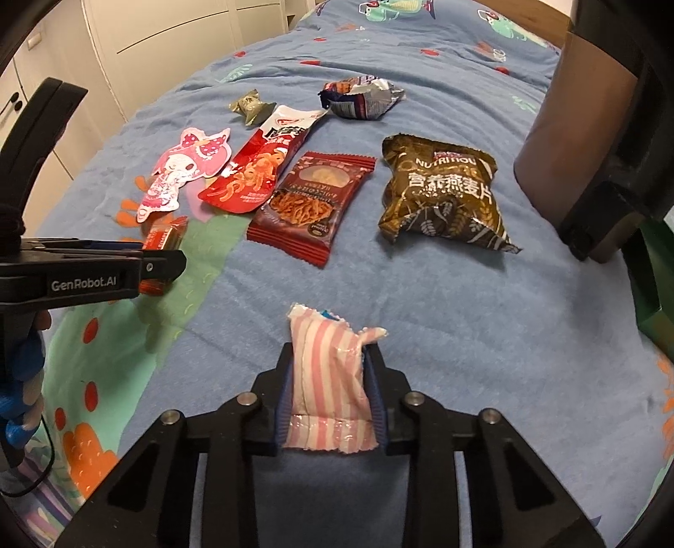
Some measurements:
(1) Which is further into the scene, pixel (x=195, y=444) or pixel (x=256, y=145)? Reply in plain English.
Solution: Checking pixel (x=195, y=444) against pixel (x=256, y=145), the farther from the camera turns out to be pixel (x=256, y=145).
(2) Camera-to-pink-and-white striped packet at (x=329, y=379) range? A rough figure will do. Reply in plain English.
Solution: Judging by eye, the pink-and-white striped packet at (x=329, y=379) is 101 mm from the camera.
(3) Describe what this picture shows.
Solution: Several small snack packets are laid out on a blue patterned bed cover, with black gripper jaws around a striped packet in the foreground and another gripper device at the left.
(4) Range to the brown oat packet at (x=438, y=194)? A rough figure will do. Reply in plain English.
Solution: The camera is separated from the brown oat packet at (x=438, y=194) by 127 mm.
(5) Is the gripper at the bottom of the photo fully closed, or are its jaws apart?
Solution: Its jaws are apart, with a packet between them.
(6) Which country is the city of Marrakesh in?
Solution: Marrakesh is in Morocco.
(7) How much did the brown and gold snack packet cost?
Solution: I can't tell the price of that packet from the photo.
(8) Which sits closer to the camera, the dark red noodle packet at (x=314, y=202) or pixel (x=327, y=313), in this frame? Reply in plain English.
Solution: Of the dark red noodle packet at (x=314, y=202) and pixel (x=327, y=313), the one in front from the camera's view is pixel (x=327, y=313).
